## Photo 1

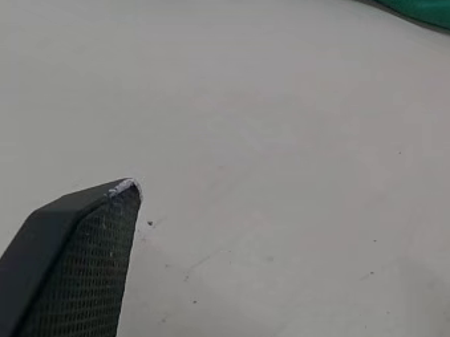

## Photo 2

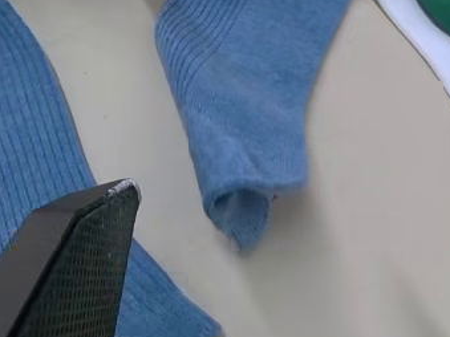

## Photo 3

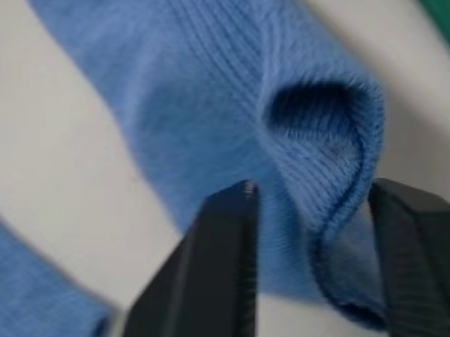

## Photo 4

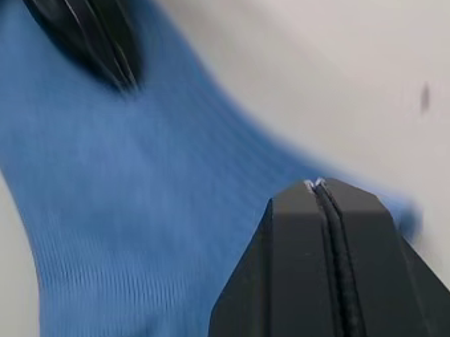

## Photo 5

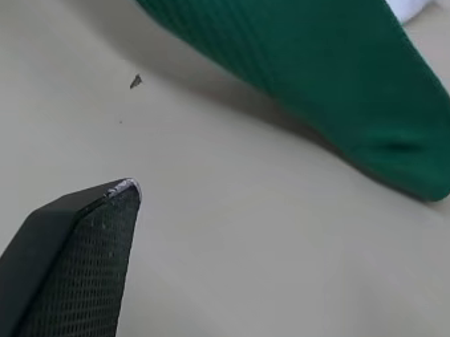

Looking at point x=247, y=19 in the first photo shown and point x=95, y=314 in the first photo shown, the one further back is point x=247, y=19 in the first photo shown.
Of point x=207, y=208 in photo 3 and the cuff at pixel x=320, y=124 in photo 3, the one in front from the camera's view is point x=207, y=208 in photo 3.
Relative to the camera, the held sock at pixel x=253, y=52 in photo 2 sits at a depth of 22.4 centimetres.
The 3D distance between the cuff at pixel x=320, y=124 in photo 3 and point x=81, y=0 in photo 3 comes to 11.3 centimetres.
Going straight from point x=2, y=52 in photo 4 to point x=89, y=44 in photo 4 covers 4.1 centimetres.
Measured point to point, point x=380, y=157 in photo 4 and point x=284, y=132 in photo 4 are 3.3 centimetres apart.
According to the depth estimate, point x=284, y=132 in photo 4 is 17.4 centimetres from the camera.
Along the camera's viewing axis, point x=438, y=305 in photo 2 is 17.9 centimetres out.
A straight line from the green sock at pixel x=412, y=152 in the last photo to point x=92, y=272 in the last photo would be 13.4 centimetres long.
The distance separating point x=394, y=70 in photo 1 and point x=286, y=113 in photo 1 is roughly 5.1 centimetres.
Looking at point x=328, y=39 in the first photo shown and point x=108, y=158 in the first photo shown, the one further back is point x=328, y=39 in the first photo shown.
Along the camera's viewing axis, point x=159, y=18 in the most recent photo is 16.3 centimetres out.
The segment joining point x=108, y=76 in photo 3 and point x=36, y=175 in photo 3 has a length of 4.0 centimetres.
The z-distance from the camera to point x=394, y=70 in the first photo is 18.6 centimetres.
